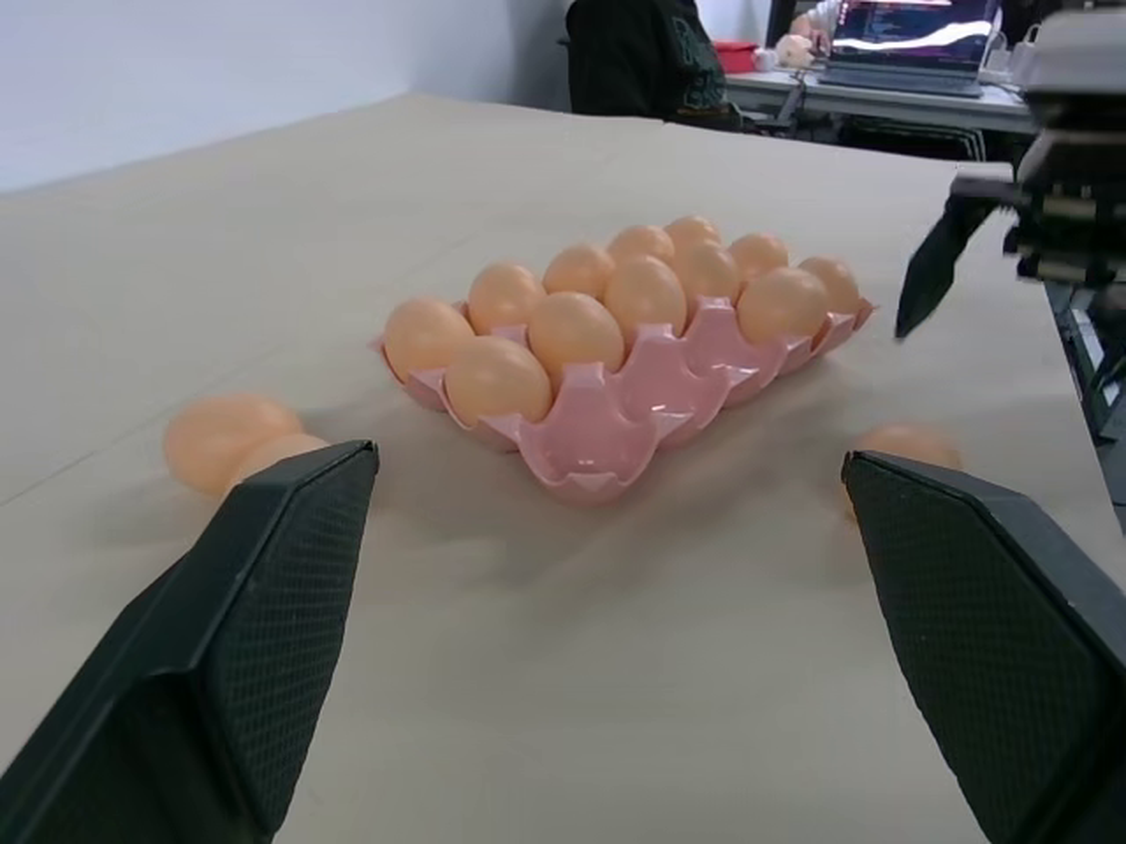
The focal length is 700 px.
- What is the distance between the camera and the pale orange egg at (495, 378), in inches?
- about 10.0 in
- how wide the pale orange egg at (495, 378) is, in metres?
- about 0.038 m
